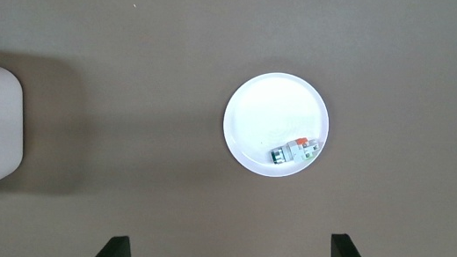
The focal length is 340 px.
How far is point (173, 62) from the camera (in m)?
0.60
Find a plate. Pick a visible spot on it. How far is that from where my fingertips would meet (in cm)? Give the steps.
Where the fingertips would meet: at (230, 241), depth: about 16.4 cm
Plate: at (275, 109), depth: about 60.7 cm
Forward = object depth - fingertip depth = 60.7 - 16.4 = 44.3 cm
Right of the fingertips: about 5.0 cm
Down from the fingertips: about -7.4 cm
Total distance = sqrt(forward^2 + right^2 + down^2) = sqrt(44.3^2 + 5.0^2 + (-7.4)^2) = 45.2 cm
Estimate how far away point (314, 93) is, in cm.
59.9
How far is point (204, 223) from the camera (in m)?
0.64
